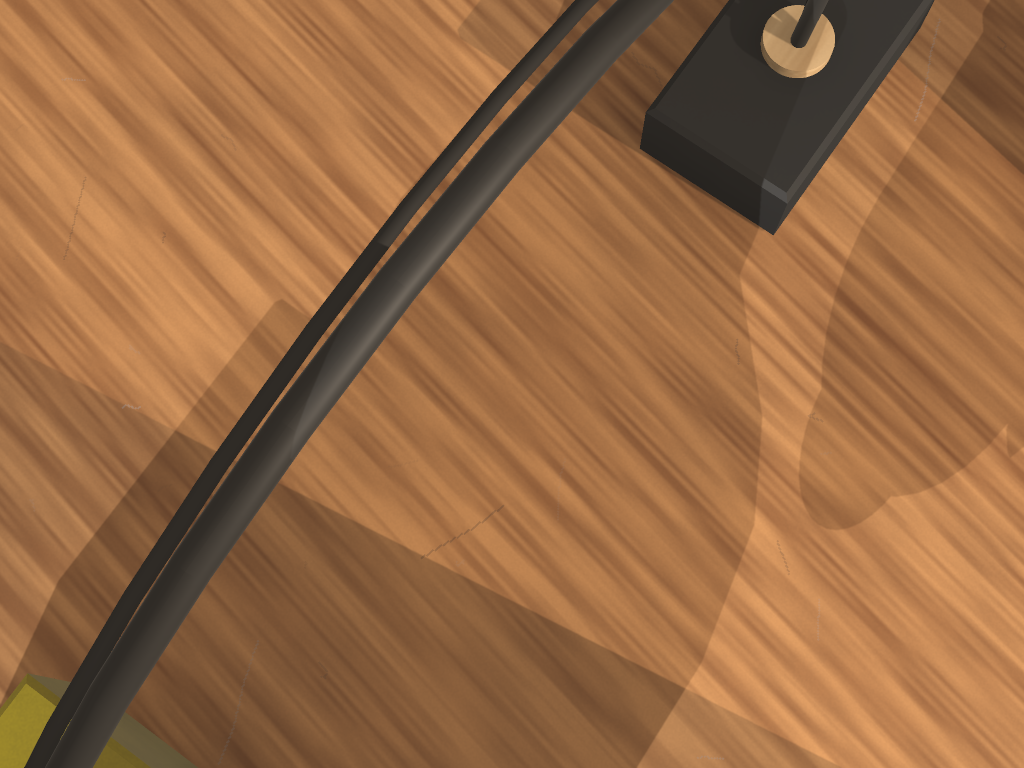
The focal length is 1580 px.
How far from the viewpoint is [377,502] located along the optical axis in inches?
19.35

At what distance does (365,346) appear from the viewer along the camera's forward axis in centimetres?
18.3

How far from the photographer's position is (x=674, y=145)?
49.6cm

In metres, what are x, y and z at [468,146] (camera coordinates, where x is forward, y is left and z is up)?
(0.273, 0.008, 0.041)

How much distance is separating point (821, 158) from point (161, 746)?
0.874 ft

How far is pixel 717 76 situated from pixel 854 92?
4.2cm

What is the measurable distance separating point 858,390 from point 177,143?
0.772ft

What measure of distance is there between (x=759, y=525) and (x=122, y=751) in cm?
20.0

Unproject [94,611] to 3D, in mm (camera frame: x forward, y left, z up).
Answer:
(485, 128, -70)

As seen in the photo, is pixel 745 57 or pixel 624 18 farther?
pixel 745 57

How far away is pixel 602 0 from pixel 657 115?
6.6cm

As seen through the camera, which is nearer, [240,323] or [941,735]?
[941,735]

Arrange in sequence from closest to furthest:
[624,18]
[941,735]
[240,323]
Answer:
1. [624,18]
2. [941,735]
3. [240,323]

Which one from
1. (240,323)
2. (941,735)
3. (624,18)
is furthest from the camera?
(240,323)

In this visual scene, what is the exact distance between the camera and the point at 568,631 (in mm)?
481

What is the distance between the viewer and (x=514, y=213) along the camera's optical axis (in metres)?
0.514

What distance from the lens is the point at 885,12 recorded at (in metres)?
0.493

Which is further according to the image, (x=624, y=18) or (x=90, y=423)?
(x=90, y=423)

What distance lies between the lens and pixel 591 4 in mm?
291

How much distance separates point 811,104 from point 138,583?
0.991ft

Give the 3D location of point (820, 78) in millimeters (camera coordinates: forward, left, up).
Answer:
(488, -95, 94)

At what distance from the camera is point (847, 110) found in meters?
0.486

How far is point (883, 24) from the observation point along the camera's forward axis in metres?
0.492
